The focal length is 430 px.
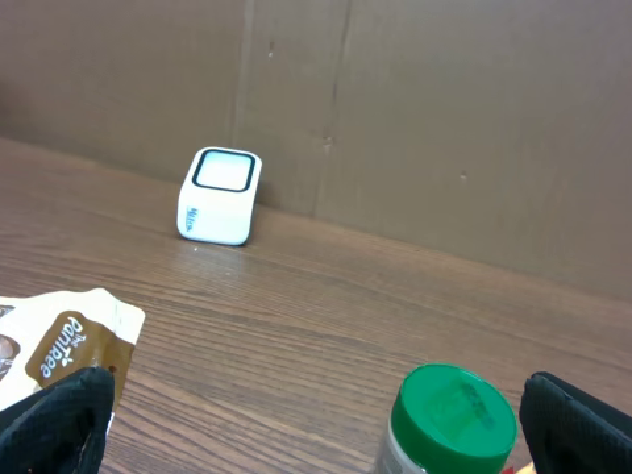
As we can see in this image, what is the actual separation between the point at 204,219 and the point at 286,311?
16.7 centimetres

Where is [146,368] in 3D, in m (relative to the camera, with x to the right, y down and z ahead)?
(-0.133, 0.103, 0.336)

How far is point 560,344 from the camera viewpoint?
17.98 inches

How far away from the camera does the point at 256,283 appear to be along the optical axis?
0.470 metres

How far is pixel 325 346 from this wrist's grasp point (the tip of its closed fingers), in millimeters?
307

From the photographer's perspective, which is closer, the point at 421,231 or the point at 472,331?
the point at 472,331

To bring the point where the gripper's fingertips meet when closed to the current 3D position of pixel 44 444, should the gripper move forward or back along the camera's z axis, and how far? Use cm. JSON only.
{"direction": "back", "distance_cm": 2.1}

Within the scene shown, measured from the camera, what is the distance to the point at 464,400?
0.768ft

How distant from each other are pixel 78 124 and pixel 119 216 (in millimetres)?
287

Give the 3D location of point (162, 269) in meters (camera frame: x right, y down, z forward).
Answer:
(-0.166, 0.035, 0.465)

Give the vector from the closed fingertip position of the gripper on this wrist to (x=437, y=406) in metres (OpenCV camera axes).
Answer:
(0.065, 0.057, 0.134)

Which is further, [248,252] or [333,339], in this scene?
[248,252]

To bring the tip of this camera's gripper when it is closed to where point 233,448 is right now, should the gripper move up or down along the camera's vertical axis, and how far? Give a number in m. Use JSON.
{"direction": "down", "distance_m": 0.107}

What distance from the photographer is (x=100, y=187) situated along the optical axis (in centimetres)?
63.5

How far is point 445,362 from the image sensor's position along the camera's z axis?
40.0 centimetres

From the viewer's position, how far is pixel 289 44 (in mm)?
576

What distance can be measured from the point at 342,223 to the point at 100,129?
1.461 feet

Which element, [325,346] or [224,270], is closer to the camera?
[325,346]

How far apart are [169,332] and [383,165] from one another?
364 mm

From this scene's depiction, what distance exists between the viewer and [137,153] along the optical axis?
71.8 centimetres

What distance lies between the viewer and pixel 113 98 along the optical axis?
69.4 centimetres

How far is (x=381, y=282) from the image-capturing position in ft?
1.693

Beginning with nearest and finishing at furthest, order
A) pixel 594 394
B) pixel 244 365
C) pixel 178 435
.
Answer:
pixel 178 435
pixel 244 365
pixel 594 394

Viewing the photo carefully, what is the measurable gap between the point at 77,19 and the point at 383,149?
0.523m

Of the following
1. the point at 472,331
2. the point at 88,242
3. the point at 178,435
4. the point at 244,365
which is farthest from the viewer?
the point at 88,242

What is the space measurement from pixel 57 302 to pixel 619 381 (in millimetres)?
518

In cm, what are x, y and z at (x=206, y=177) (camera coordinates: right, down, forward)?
(-13.9, -7.6, 54.3)
